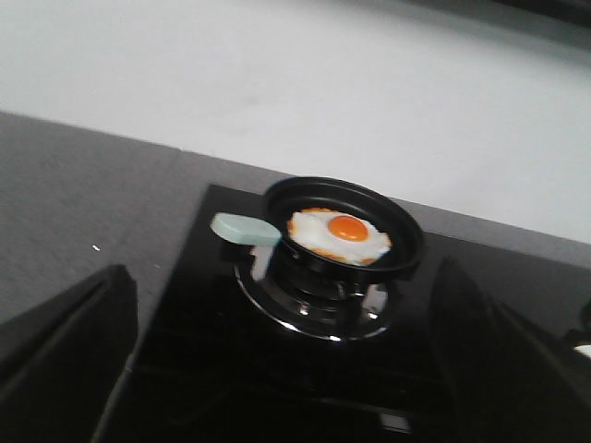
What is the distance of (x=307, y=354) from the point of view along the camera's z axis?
391 millimetres

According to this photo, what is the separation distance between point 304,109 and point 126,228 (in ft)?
1.039

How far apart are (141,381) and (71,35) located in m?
0.496

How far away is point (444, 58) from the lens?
2.108ft

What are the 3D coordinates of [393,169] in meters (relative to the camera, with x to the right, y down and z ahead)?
(0.157, -0.051, 0.727)

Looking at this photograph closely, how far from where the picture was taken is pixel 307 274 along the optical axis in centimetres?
43.4

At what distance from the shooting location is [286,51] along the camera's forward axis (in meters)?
0.632

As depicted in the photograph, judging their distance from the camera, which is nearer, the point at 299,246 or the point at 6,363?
the point at 6,363

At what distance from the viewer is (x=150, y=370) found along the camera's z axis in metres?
0.340

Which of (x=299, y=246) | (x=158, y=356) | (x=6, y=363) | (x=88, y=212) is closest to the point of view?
(x=6, y=363)

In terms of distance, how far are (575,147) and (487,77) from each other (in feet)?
0.641

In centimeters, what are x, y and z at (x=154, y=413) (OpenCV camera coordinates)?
(-9.6, 14.5, 31.1)

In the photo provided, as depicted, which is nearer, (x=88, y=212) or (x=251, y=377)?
(x=251, y=377)

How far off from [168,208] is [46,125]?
25.9 cm

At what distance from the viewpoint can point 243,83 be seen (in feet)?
2.146

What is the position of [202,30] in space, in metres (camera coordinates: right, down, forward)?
(-0.127, -0.231, 0.617)

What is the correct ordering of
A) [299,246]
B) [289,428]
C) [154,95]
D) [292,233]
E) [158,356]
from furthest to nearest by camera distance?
[154,95]
[292,233]
[299,246]
[158,356]
[289,428]

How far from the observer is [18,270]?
0.397 metres

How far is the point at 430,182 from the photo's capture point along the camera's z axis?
2.429 ft

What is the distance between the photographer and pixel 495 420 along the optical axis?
78mm

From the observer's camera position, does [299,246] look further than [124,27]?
No

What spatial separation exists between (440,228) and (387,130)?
0.169 meters

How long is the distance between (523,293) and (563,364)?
22.75 inches
